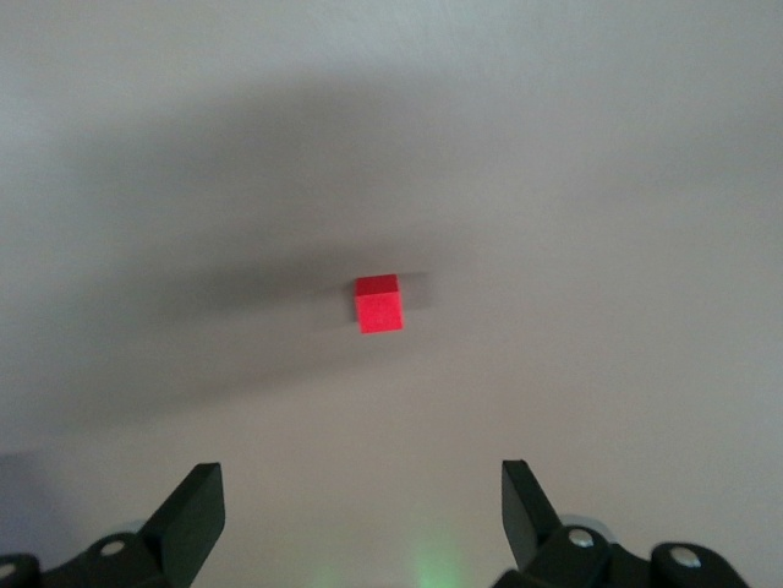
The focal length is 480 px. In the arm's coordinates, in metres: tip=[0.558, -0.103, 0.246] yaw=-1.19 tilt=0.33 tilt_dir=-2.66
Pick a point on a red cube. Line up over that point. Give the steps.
Red cube: pixel (379, 300)
Where the gripper would land: (366, 238)
Error right in the image ≈ 0.009 m
Error up in the image ≈ -0.044 m
Image right, in the arm's axes = (cos(yaw), sin(yaw)) = (cos(-1.19), sin(-1.19)) = (0.372, -0.928)
Image up, in the arm's axes = (-sin(yaw), cos(yaw)) = (0.928, 0.372)
Move = error right * image right + error up * image up = 0.009 * (0.372, -0.928) + (-0.044) * (0.928, 0.372) = (-0.037, -0.025) m
Goal = tip + move = (0.558, -0.103) + (-0.037, -0.025) = (0.521, -0.128) m
Distance to move = sqrt((-0.037)^2 + (-0.025)^2) = 0.045 m
Lined up to begin with (within 0.02 m)? 0.045 >= 0.02, so no
